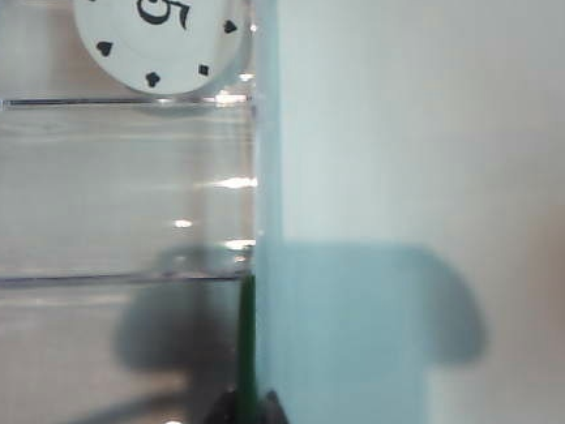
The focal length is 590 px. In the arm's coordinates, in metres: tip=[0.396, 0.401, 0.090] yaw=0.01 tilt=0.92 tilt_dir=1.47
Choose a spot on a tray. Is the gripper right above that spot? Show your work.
Tray: at (89, 191)
Going straight down, the gripper lands at: (238, 390)
Error right in the picture ≈ -0.040 m
Error up in the picture ≈ 0.044 m
Picture right, in the arm's axes = (cos(yaw), sin(yaw)) = (cos(0.01), sin(0.01)) = (1.000, 0.010)
Picture up, in the arm's axes = (-sin(yaw), cos(yaw)) = (-0.010, 1.000)
Move = error right * picture right + error up * picture up = -0.040 * (1.000, 0.010) + 0.044 * (-0.010, 1.000) = (-0.040, 0.044) m
Target = tip + move = (0.396, 0.401) + (-0.040, 0.044) = (0.356, 0.445) m
Length of the move = sqrt((-0.040)^2 + 0.044^2) = 0.059 m
Lined up (within 0.02 m)? 0.059 >= 0.02, so no
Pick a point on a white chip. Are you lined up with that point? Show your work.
White chip: at (157, 8)
Going straight down, the gripper lands at: (238, 390)
Error right in the picture ≈ -0.026 m
Error up in the picture ≈ 0.084 m
Picture right, in the arm's axes = (cos(yaw), sin(yaw)) = (cos(0.01), sin(0.01)) = (1.000, 0.010)
Picture up, in the arm's axes = (-sin(yaw), cos(yaw)) = (-0.010, 1.000)
Move = error right * picture right + error up * picture up = -0.026 * (1.000, 0.010) + 0.084 * (-0.010, 1.000) = (-0.027, 0.084) m
Target = tip + move = (0.396, 0.401) + (-0.027, 0.084) = (0.369, 0.485) m
Length of the move = sqrt((-0.027)^2 + 0.084^2) = 0.088 m
Lined up (within 0.02 m)? 0.088 >= 0.02, so no
